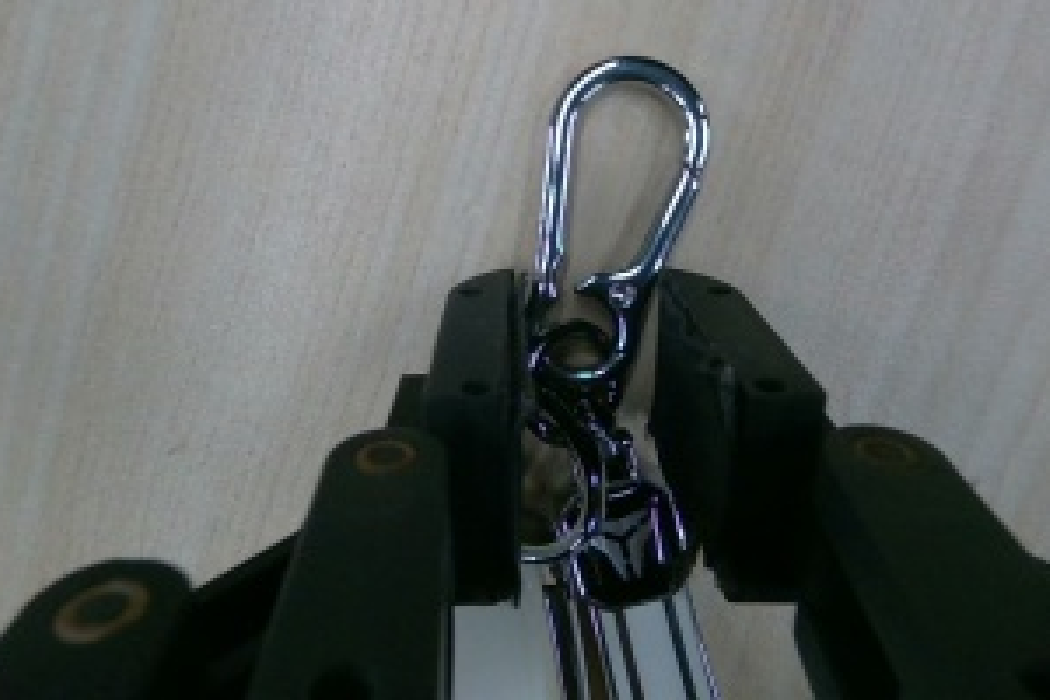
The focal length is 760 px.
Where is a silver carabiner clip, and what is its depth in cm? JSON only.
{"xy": [617, 288], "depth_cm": 9.2}
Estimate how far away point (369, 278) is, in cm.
11.0
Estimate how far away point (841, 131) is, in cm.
10.7
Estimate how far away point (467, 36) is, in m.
0.11
